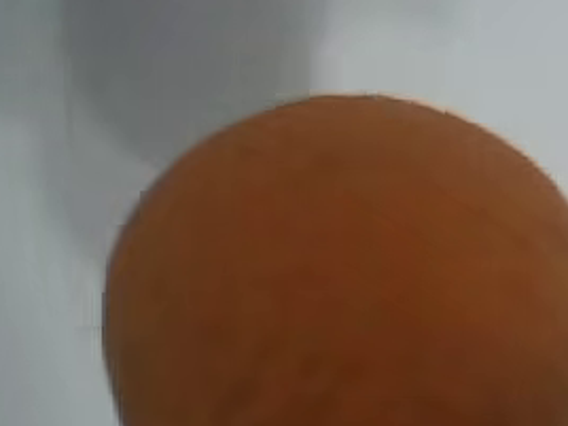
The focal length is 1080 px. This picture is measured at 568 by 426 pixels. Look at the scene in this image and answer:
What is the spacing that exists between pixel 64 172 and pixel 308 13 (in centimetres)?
8.1

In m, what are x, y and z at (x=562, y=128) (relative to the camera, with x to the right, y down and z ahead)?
(0.075, -0.023, 0.291)

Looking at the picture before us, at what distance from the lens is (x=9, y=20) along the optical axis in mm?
308

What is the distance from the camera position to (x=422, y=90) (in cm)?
29.5

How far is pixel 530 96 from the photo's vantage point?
0.292 m

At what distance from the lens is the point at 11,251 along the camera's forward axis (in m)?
0.311

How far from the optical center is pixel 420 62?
0.295 metres

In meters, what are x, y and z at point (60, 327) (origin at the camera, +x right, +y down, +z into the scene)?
(-0.063, 0.032, 0.310)

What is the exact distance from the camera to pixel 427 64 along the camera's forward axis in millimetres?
295

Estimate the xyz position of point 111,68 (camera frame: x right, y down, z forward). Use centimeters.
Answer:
(-4.7, -3.9, 30.5)

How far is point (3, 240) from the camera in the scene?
311 mm

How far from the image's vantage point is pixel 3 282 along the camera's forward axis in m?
0.311

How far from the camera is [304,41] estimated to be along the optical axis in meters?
0.299
